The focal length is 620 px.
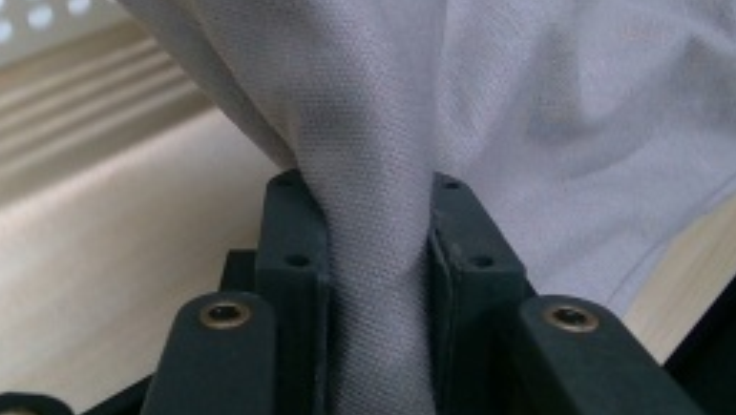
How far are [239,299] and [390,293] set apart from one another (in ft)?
0.081

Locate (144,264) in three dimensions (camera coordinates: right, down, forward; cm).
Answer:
(-7.6, 2.0, 20.6)

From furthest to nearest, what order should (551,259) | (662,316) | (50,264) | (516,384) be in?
(662,316) > (551,259) > (50,264) > (516,384)

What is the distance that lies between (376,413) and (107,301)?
140mm

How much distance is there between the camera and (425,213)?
0.311ft

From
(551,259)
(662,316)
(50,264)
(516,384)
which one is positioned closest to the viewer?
(516,384)

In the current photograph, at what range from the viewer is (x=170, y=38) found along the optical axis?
10.8 centimetres

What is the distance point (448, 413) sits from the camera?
0.086m

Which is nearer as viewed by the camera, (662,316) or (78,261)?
(78,261)

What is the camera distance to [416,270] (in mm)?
92

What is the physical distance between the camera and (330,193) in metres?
0.092

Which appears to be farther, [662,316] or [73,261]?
[662,316]

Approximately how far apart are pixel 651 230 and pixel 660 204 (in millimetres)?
12

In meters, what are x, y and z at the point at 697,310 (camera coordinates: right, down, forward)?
(0.133, 0.042, 0.264)

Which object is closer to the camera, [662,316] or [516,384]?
[516,384]

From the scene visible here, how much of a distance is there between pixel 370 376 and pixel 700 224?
0.243 meters

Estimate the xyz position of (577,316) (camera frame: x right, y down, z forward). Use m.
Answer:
(0.025, 0.013, 0.076)

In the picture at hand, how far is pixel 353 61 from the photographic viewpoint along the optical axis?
88 millimetres

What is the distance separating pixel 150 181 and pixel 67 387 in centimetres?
7.5

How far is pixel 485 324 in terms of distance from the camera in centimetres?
8.1

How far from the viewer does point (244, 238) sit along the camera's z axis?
0.222 metres

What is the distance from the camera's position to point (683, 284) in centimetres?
26.8

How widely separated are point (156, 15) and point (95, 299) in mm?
122
